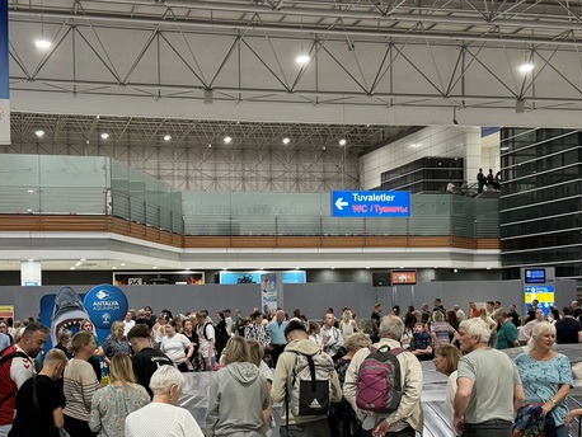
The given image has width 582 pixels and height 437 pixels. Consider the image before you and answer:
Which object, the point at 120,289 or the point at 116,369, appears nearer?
the point at 116,369

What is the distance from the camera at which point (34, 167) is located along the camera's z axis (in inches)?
897

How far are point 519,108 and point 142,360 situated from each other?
1449cm

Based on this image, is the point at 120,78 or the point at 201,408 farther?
the point at 120,78

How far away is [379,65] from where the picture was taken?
61.1ft

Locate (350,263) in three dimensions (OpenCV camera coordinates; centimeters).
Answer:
(231, 185, 3125)

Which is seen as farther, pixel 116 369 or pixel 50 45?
pixel 50 45

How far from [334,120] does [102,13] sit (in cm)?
567

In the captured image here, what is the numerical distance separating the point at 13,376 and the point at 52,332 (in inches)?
272

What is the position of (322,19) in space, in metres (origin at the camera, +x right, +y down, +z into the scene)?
(0.70, -4.74, 19.48)

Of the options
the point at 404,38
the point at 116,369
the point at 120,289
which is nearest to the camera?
the point at 116,369

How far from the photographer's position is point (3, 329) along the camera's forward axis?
10.9m

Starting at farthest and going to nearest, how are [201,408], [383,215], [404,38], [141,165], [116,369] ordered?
[141,165] → [383,215] → [404,38] → [201,408] → [116,369]

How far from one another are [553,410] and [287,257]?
2416cm

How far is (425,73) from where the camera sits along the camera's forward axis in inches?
745

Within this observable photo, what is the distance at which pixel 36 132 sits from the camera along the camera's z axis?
38393mm

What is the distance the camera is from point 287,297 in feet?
90.1

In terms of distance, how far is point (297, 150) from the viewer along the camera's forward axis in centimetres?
4396

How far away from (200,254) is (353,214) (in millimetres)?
5948

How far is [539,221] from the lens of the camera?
32.9m

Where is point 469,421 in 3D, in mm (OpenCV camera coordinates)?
(1279, 1465, 5604)

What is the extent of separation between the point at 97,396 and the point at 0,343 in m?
5.52

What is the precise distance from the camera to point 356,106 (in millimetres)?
18402
